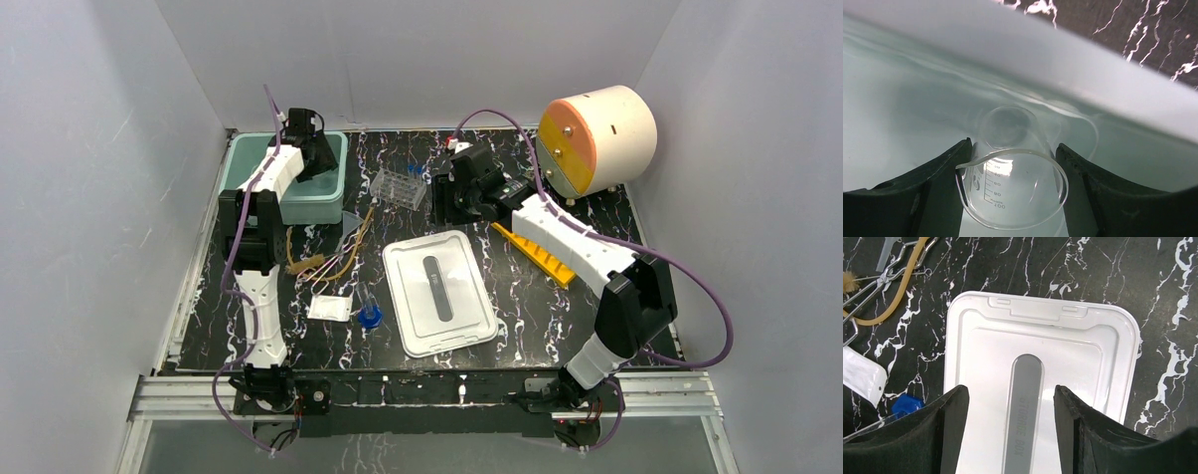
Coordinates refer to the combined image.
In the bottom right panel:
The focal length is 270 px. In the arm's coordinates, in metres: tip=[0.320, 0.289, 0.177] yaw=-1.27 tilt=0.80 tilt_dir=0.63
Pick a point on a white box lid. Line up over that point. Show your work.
White box lid: pixel (978, 350)
Spot straight below the gripper: (1057, 358)
Error right in the image ≈ -0.092 m
Error up in the image ≈ 0.006 m
Image right, in the arm's axes = (cos(yaw), sin(yaw)) = (cos(-1.27), sin(-1.27)) = (0.296, -0.955)
Image up, in the arm's axes = (-sin(yaw), cos(yaw)) = (0.955, 0.296)
Move = error right × image right + error up × image up = -0.092 × (0.296, -0.955) + 0.006 × (0.955, 0.296) = (-0.022, 0.090) m
New position = tip + move = (0.320, 0.289) + (-0.022, 0.090) = (0.298, 0.379) m
Distance to move = √((-0.022)² + 0.090²) = 0.093 m
Lined up before the move (within 0.02 m)? 0.093 ≥ 0.02, so no
